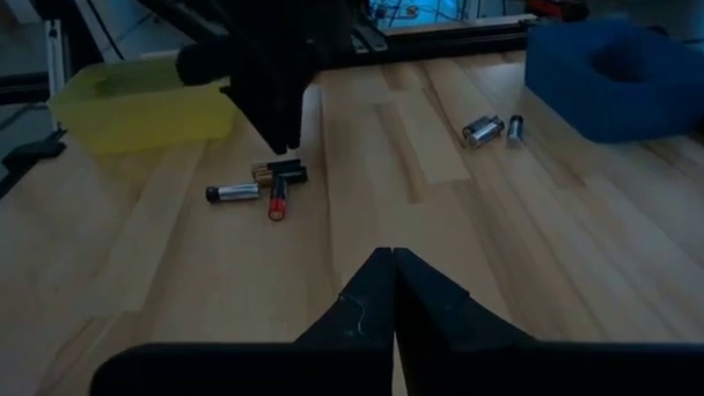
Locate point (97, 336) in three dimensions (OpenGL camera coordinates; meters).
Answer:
(-0.170, -0.093, -0.249)

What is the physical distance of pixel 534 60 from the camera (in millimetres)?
460

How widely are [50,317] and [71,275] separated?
0.127 feet

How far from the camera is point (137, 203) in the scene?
0.36 m

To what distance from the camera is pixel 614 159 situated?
35.7 centimetres

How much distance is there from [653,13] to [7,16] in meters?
6.41

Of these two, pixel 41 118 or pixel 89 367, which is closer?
pixel 89 367

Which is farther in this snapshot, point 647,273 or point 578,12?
point 578,12

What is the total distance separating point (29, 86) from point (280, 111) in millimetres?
498

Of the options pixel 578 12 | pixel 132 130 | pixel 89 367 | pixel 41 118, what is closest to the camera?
pixel 89 367

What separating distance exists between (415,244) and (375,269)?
0.21 metres

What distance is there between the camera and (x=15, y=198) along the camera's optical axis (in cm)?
37.7

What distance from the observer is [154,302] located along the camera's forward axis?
0.27 metres

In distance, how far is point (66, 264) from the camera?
0.30 meters

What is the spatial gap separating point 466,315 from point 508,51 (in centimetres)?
62.3

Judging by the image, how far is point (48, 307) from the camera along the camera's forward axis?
27.0 centimetres

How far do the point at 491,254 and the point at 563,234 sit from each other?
0.203ft

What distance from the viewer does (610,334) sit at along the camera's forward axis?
224 mm

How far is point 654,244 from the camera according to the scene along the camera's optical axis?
274 mm

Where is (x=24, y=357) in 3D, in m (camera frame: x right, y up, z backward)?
(-0.212, -0.103, -0.240)

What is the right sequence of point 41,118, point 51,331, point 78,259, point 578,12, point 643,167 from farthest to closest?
point 578,12
point 41,118
point 643,167
point 78,259
point 51,331

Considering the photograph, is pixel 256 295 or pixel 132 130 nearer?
pixel 256 295

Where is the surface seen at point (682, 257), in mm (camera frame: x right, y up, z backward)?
(236, -43, -264)
